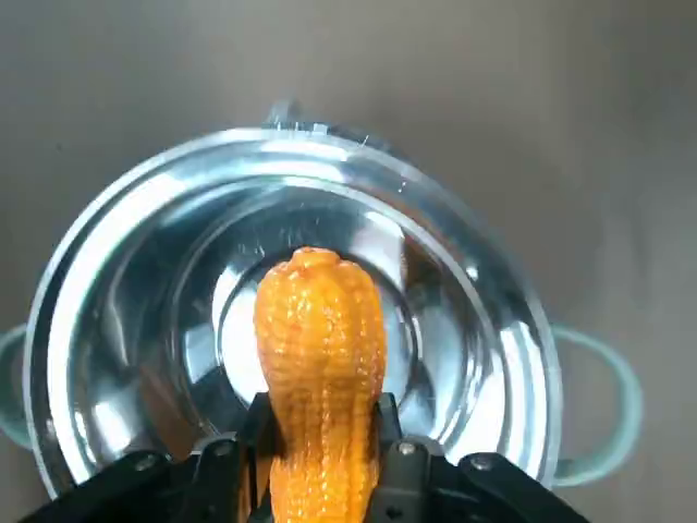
What's the length of the vector from the corn at (319, 327) to the pot at (479, 316) in centimetres? Leave out the unit. 7.1
How far is the pot at (479, 316) from me, looking through this camera in centimetres? Leave out the unit. 16.4
When you look at this picture and think about how far things are from the camera, which would you say is nearer, the corn at (319, 327) or pixel (98, 209)? corn at (319, 327)
